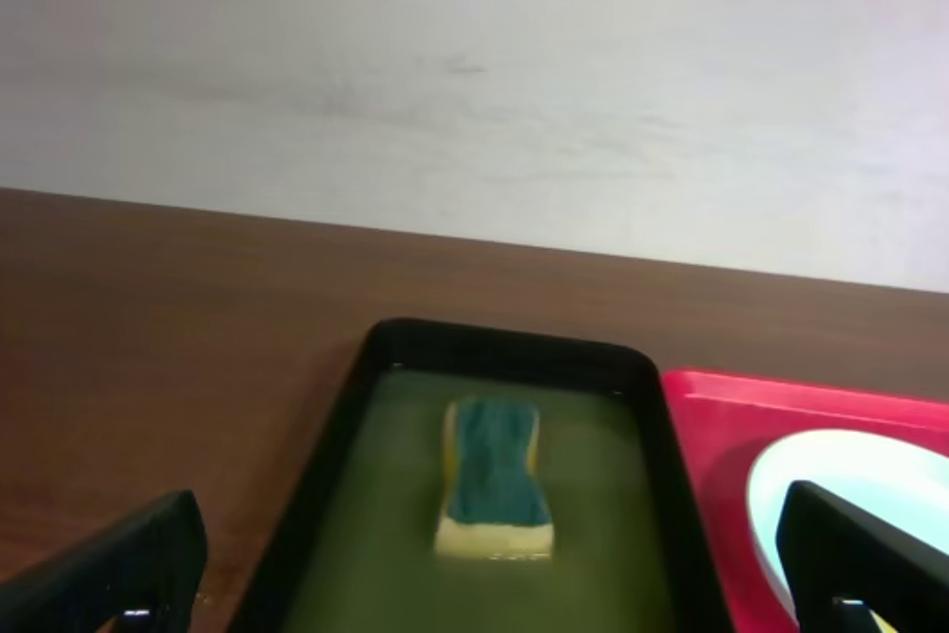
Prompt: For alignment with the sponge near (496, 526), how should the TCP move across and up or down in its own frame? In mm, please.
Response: 1 mm to the right; 139 mm down

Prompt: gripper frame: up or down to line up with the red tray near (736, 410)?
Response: down

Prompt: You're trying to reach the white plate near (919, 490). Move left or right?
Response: right

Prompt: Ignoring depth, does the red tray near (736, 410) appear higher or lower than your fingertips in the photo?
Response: higher

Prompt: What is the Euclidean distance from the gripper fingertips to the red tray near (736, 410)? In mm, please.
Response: 357 mm

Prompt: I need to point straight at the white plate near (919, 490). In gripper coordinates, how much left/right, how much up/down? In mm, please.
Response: 258 mm to the right; 180 mm down

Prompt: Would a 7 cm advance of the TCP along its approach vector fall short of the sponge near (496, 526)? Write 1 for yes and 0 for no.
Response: 1

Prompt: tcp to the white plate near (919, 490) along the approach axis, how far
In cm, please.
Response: 19.8 cm

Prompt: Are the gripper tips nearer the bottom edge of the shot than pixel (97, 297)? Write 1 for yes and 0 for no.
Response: 1

